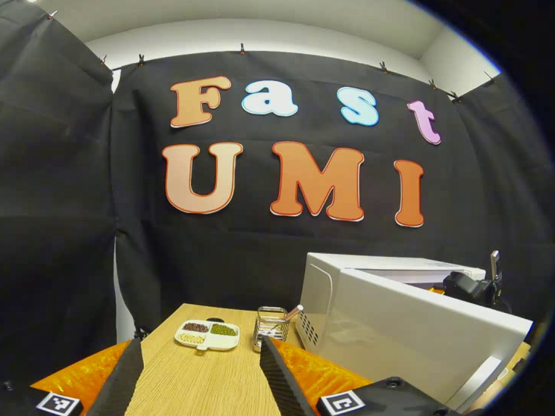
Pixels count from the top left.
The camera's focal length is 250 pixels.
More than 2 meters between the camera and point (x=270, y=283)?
no
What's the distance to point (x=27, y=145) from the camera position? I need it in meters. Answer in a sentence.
Point (x=27, y=145) is at a depth of 0.375 meters.
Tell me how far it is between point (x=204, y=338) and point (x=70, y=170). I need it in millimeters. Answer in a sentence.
The segment joining point (x=204, y=338) and point (x=70, y=170) has a length of 728 millimeters.
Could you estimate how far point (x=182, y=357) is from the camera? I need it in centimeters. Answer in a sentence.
In this image, the depth of point (x=182, y=357) is roughly 40.0 centimeters.
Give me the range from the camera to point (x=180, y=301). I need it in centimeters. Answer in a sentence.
The distance from the camera to point (x=180, y=301) is 88.8 centimeters.
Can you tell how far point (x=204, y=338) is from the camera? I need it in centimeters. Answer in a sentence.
The distance from the camera to point (x=204, y=338) is 50.0 centimeters.
